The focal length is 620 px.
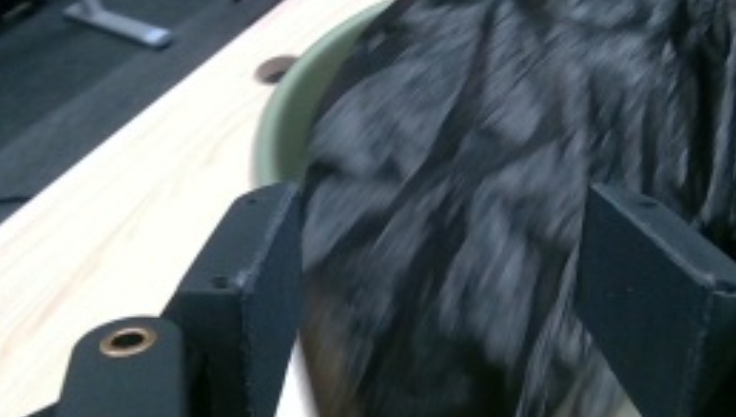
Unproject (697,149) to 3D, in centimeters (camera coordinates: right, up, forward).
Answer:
(12.4, 2.2, 22.8)

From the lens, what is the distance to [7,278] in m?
0.48

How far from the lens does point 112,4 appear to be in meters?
2.22

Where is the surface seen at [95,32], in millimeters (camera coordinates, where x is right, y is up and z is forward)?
(-920, 594, 2101)

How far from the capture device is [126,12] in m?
2.16

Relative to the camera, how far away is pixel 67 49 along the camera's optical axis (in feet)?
6.71

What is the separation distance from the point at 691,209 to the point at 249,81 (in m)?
0.47

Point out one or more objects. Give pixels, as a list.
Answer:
- bag (554, 87)

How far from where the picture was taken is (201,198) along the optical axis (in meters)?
0.51

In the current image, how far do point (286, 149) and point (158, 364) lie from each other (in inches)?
7.31

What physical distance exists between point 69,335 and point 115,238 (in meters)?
0.09

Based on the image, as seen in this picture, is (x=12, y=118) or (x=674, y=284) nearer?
(x=674, y=284)

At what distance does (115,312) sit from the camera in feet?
1.45

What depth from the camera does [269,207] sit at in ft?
0.31

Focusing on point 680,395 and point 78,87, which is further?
point 78,87

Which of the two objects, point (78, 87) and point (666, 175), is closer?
point (666, 175)

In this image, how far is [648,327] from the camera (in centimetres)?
8.4

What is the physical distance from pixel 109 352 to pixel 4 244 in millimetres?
512
